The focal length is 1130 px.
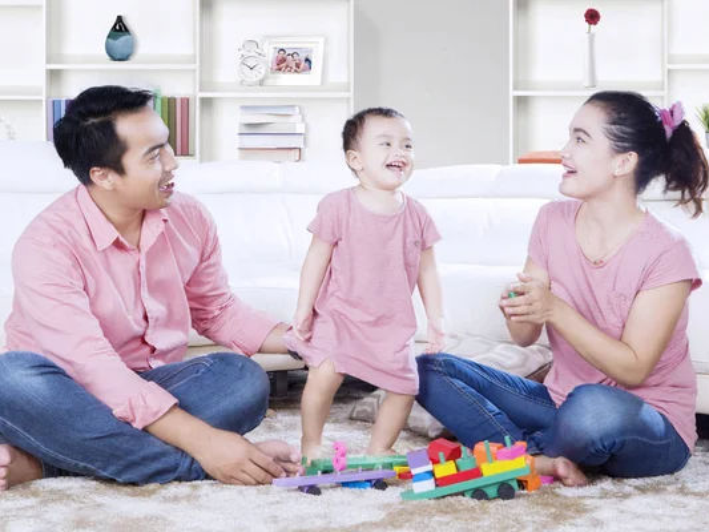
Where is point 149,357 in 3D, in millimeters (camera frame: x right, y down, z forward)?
(-385, 171, 2122)

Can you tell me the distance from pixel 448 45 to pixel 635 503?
3594 mm

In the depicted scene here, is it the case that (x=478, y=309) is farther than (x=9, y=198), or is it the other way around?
(x=9, y=198)

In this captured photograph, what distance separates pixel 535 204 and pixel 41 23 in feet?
9.87

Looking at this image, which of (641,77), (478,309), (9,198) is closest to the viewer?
(478,309)

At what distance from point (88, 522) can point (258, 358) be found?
43.4 inches

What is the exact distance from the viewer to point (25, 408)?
191cm

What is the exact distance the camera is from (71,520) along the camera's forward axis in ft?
5.62

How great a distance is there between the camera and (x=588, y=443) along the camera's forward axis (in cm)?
194

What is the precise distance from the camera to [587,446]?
1.94 m

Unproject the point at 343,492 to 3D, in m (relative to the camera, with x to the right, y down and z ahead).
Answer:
(-0.02, 0.38, 1.88)

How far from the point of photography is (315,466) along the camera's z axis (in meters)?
1.93

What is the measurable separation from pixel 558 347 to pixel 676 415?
25cm

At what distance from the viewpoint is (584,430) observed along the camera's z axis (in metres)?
1.93

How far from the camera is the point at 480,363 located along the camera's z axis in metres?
2.44

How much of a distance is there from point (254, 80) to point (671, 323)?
346 cm

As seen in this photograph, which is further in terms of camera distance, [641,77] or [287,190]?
[641,77]

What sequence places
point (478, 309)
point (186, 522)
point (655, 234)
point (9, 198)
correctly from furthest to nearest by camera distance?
point (9, 198) > point (478, 309) > point (655, 234) > point (186, 522)

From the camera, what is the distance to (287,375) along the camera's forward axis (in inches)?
129

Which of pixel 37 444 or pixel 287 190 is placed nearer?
pixel 37 444

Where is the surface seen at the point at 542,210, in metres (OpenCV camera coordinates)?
(0.36, -0.11, 2.17)

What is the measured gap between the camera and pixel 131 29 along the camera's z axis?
523cm

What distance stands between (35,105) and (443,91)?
75.7 inches
